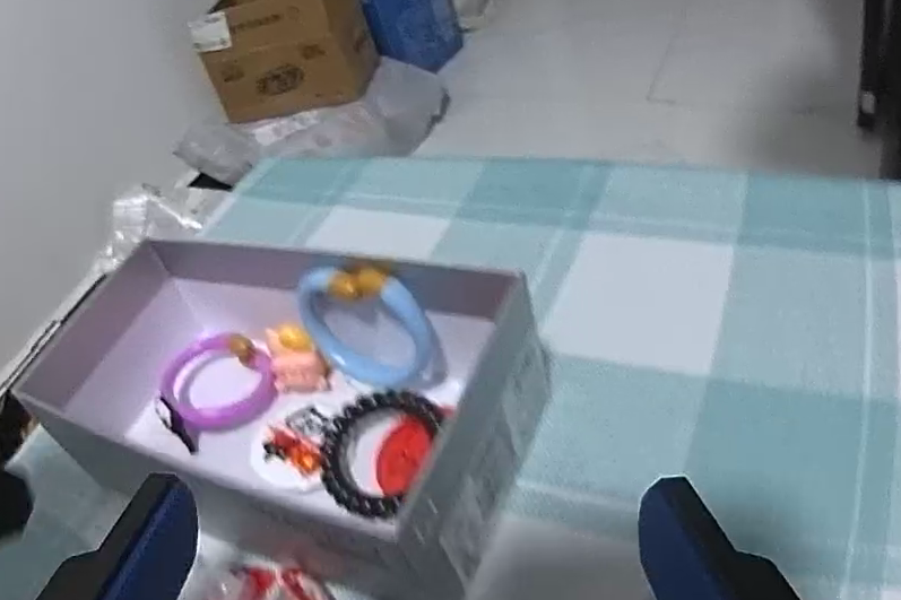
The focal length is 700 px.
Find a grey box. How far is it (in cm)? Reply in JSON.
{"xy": [92, 388], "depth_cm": 27.8}
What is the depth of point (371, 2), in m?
1.23
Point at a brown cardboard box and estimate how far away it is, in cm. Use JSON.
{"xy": [286, 41], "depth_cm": 108.5}
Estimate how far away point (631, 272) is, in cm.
29.0
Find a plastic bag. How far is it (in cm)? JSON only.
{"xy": [405, 96], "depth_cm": 119.9}
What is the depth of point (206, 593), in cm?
21.9
